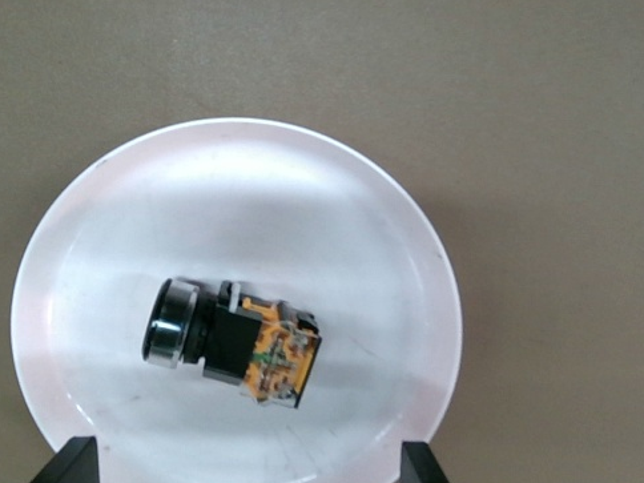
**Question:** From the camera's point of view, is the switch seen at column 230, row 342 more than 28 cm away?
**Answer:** Nope

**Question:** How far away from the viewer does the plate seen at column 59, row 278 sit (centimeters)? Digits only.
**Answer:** 20.8

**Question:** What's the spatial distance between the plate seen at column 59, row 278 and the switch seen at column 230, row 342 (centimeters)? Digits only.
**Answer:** 7.9

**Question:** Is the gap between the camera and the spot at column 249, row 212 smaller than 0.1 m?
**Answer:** Nope

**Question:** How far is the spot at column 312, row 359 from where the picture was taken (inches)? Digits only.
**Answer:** 8.0

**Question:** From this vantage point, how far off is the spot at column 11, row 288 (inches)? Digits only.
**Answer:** 8.5

